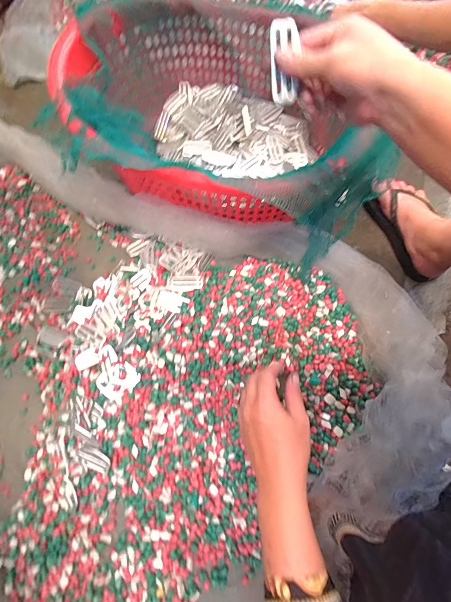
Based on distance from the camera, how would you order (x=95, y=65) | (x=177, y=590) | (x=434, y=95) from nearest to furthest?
(x=434, y=95)
(x=177, y=590)
(x=95, y=65)

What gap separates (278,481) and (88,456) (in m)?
0.328

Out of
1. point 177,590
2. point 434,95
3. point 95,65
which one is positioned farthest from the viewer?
point 95,65

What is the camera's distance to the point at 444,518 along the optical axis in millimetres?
209

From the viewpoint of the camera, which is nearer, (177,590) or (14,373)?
(177,590)

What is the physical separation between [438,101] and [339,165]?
0.161m

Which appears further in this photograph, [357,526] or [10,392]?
[10,392]

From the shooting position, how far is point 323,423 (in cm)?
47.1

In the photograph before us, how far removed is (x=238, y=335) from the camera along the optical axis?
20.06 inches

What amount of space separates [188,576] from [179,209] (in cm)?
57.0

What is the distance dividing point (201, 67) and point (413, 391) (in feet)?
2.410

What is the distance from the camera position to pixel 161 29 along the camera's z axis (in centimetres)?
56.2

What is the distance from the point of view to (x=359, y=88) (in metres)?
0.254

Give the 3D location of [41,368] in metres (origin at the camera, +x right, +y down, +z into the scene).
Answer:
(-0.328, 0.120, 0.518)

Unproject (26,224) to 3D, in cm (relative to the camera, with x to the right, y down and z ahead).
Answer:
(-41.8, -16.0, 61.1)

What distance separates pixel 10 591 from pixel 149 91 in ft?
2.987

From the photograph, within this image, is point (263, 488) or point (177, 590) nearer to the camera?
point (263, 488)

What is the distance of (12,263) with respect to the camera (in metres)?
0.584

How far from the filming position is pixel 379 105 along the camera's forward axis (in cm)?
25.6

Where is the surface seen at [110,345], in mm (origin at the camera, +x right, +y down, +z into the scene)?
(-194, 75, 492)

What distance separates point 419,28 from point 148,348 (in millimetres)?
781

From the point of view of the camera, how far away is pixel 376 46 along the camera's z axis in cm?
23.6

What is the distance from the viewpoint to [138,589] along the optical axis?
1.355 feet
